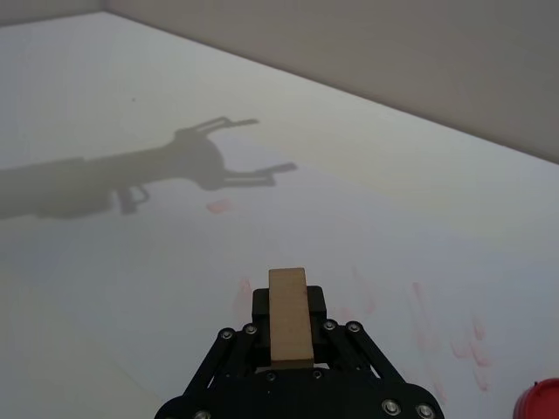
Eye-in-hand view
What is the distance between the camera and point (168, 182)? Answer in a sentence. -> Point (168, 182) appears at a camera distance of 0.277 m.
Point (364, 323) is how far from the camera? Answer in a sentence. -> The distance from the camera to point (364, 323) is 0.199 m.
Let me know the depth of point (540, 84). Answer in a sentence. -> The distance between the lens and point (540, 84) is 0.321 m.
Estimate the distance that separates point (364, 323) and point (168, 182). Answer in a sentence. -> distance from point (364, 323) to point (168, 182) is roughly 0.183 m
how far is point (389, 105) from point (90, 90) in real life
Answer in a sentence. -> The distance separating point (90, 90) and point (389, 105) is roughly 0.348 m.
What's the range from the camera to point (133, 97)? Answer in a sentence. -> The camera depth at point (133, 97) is 0.379 m.
